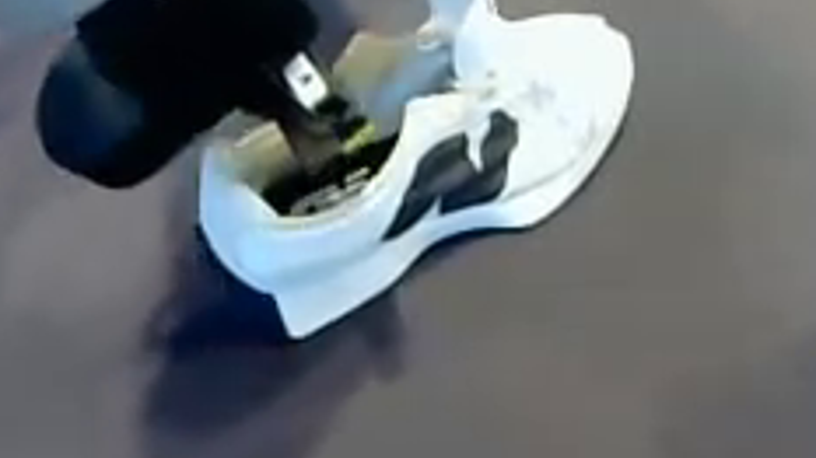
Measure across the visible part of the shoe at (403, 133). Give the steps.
True span: about 13.4 cm
Edge pixels: (337, 65), (499, 230)
Span in pixels = sqrt((499 - 337)^2 + (230 - 65)^2) = 231 px
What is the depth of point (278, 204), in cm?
41.6
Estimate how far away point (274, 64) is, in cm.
25.5
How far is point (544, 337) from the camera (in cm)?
40.7
